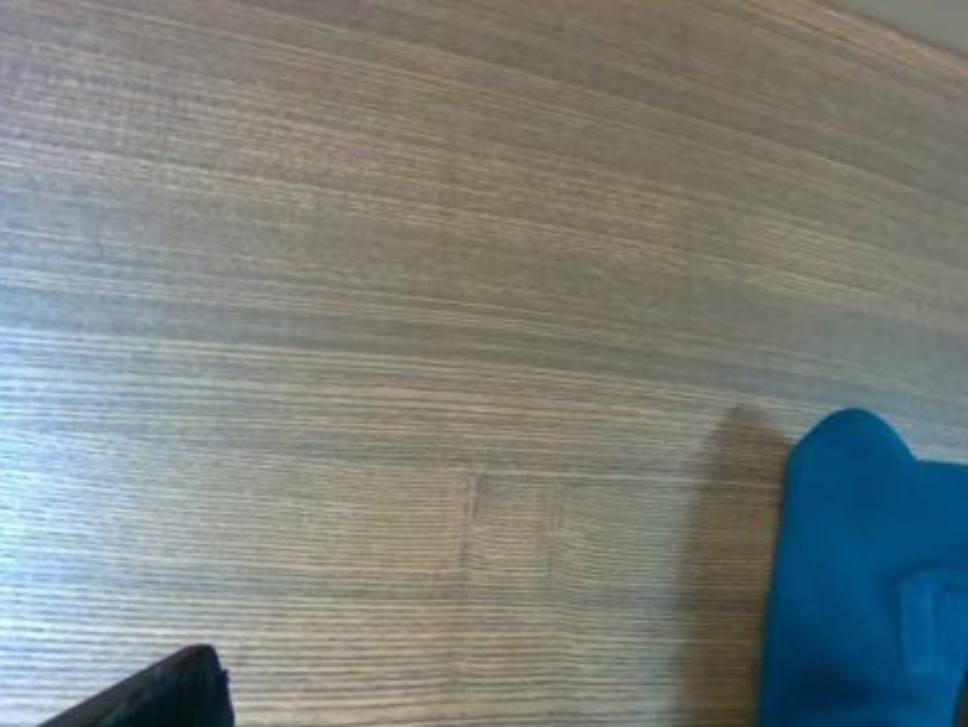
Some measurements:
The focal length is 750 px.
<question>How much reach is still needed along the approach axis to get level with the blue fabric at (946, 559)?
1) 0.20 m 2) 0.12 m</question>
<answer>1</answer>
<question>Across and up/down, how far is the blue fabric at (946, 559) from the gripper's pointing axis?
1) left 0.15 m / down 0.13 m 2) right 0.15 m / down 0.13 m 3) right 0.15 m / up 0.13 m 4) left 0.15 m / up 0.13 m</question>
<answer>2</answer>
